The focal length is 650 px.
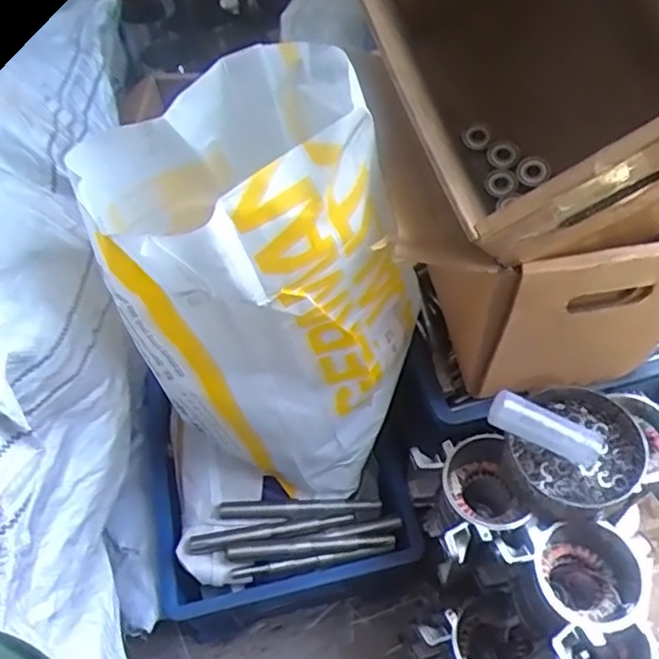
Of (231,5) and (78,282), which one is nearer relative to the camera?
(78,282)

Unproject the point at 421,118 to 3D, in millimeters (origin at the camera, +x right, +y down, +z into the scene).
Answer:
(67, -154, 475)

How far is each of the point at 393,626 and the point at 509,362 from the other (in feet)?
1.353

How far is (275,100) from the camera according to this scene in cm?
57.1

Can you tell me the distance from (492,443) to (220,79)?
17.27 inches

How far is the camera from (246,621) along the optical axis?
822 millimetres

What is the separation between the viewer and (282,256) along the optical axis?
1.559ft

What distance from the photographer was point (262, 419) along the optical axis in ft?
2.161

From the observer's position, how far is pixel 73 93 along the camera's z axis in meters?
0.898

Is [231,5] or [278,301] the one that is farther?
[231,5]

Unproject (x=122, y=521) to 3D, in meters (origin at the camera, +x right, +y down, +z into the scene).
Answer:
(-0.261, 0.242, 0.815)

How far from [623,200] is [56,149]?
2.110ft

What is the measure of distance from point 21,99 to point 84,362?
445mm

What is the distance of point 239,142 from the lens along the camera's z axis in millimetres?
613

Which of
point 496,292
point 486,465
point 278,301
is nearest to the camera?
point 278,301

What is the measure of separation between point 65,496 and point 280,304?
23.9cm

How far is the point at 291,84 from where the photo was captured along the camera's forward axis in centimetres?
54.2

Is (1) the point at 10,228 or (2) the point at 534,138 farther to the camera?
(2) the point at 534,138

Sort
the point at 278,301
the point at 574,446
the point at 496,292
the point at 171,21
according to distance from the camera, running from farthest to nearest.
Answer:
1. the point at 171,21
2. the point at 574,446
3. the point at 496,292
4. the point at 278,301

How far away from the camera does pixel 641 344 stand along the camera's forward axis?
0.638 metres

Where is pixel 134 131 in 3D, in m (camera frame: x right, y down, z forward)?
(-0.158, -0.161, 0.527)

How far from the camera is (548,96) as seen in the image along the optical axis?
28.78 inches

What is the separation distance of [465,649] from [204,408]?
39.2cm
